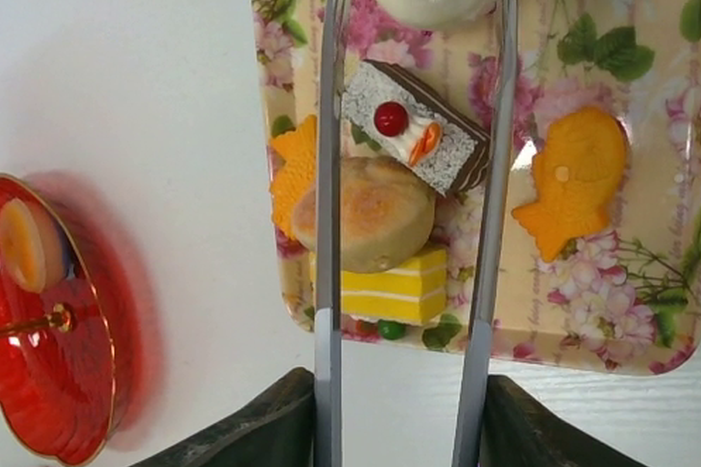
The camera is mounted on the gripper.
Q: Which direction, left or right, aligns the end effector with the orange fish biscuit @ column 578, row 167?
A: Right.
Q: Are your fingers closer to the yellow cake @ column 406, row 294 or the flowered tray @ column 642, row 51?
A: The yellow cake.
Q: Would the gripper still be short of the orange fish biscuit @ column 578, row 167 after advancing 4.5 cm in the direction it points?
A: Yes.
